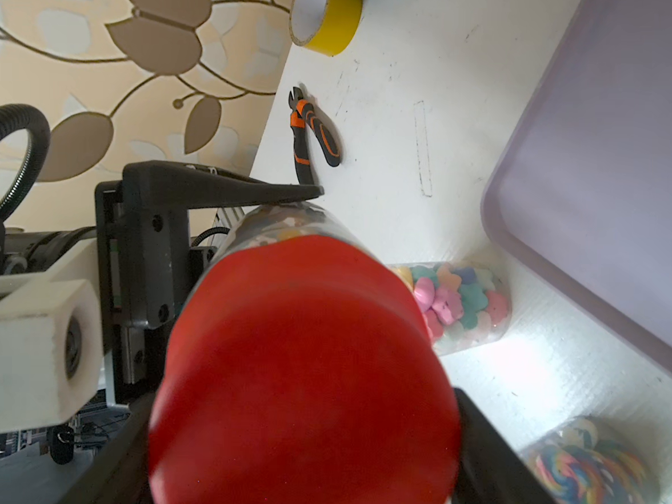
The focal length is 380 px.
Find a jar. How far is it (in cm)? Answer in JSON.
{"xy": [459, 294], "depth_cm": 26.4}
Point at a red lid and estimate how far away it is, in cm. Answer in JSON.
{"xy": [307, 434], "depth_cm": 7.1}
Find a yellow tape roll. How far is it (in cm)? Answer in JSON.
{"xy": [326, 10], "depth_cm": 43.6}
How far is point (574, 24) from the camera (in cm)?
26.2
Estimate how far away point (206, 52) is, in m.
0.615
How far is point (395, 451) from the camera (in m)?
0.073
